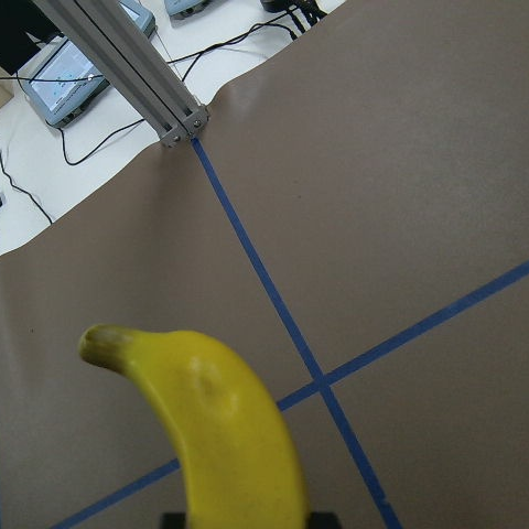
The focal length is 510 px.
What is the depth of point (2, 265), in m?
0.762
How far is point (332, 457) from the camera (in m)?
0.415
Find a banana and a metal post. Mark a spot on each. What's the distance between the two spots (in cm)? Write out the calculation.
Banana: pixel (219, 416), depth ~ 16.4 cm
Metal post: pixel (99, 28), depth ~ 52.2 cm
Offset in the image plane ~ 31.2 cm
Depth offset = 52.2 - 16.4 = 35.8 cm
Total distance = sqrt(offset in the image plane**2 + depth offset**2) = sqrt(31.2**2 + 35.8**2) = 47.5 cm
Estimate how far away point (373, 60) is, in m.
0.562
